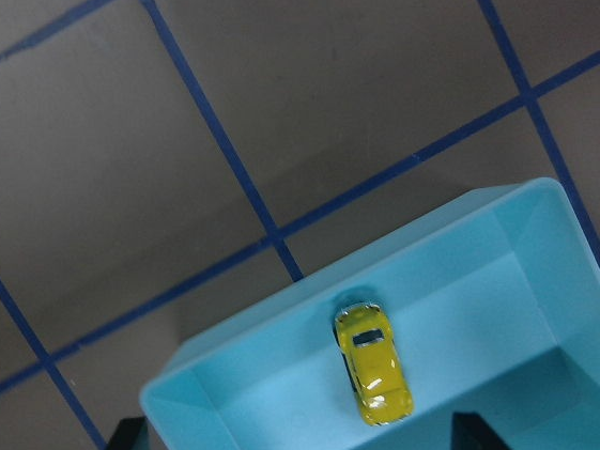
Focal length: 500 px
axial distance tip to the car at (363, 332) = 24.7 centimeters
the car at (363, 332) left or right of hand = right
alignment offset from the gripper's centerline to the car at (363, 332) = right by 7.2 centimeters and down by 4.1 centimeters
